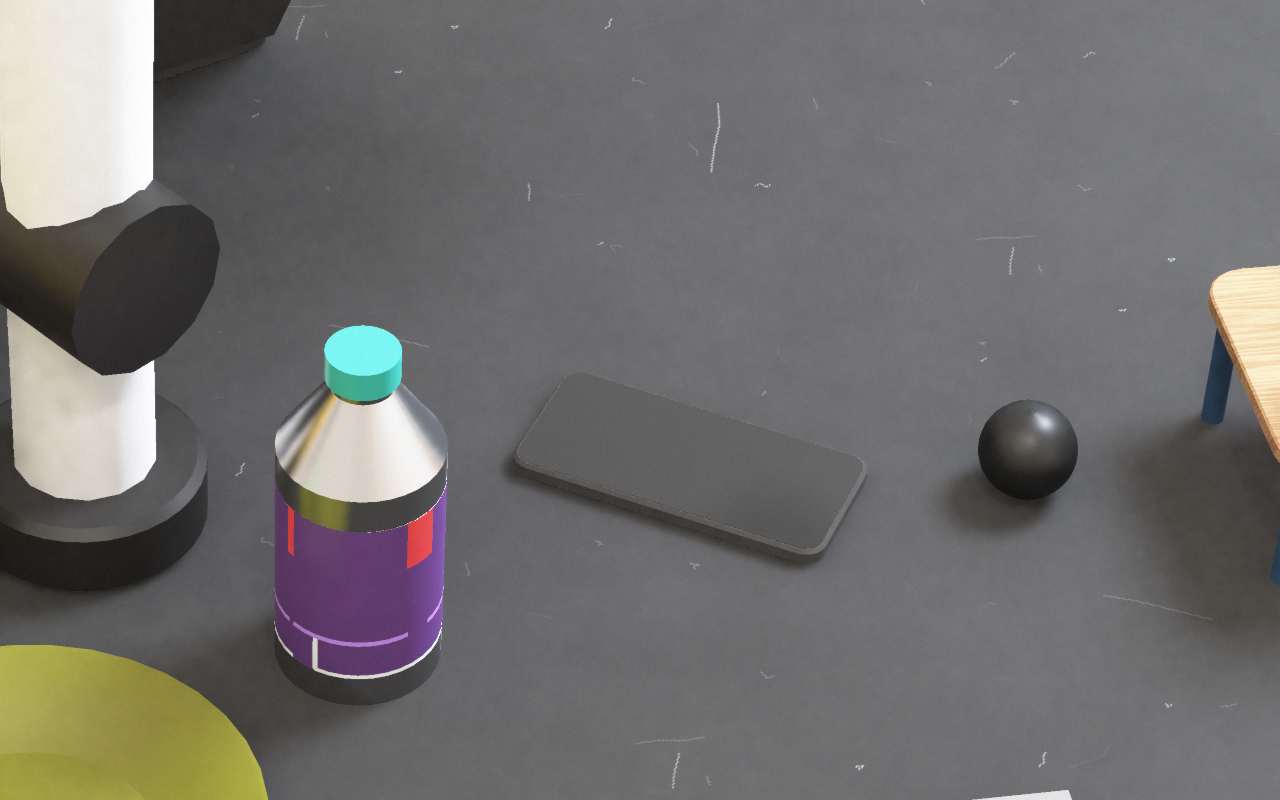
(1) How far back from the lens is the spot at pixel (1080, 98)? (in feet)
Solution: 7.1
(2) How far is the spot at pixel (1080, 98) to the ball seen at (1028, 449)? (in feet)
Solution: 1.0
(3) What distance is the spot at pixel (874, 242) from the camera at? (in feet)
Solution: 6.8
